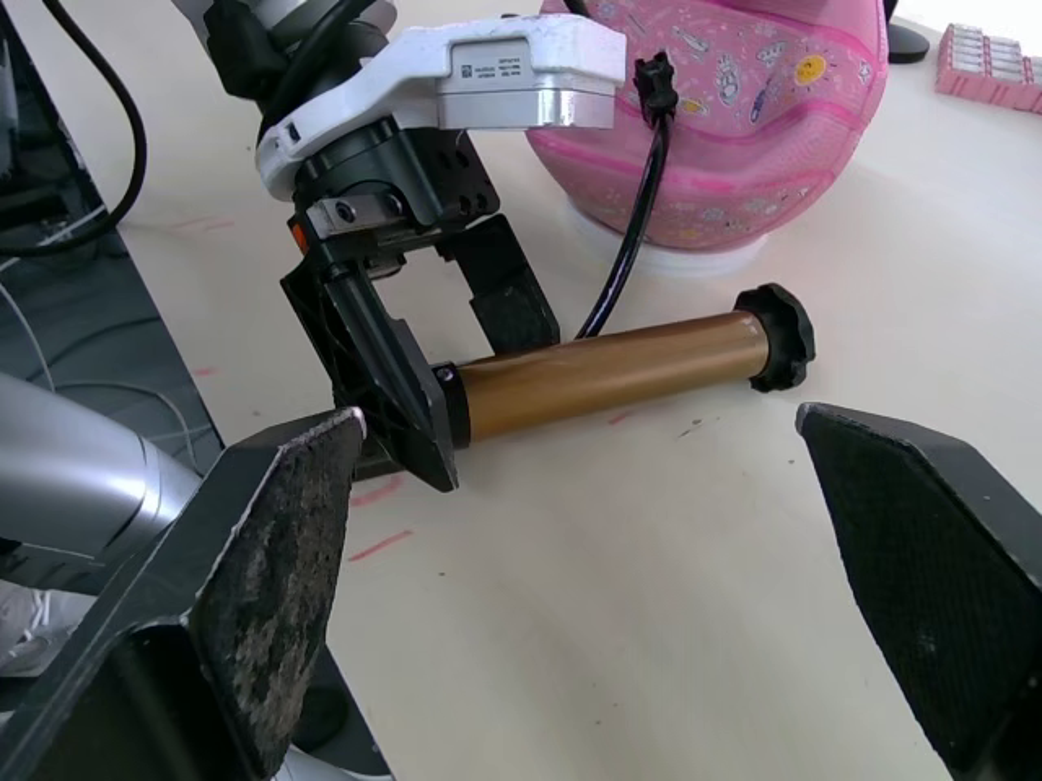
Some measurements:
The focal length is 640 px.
**If the cylinder at (591, 375) drifted to the left in the image, would it gain clearance from the black end fitting?**
yes

**Sliding the black end fitting straight sideways out of the frame, which way is the longer trip, left or right?**
left

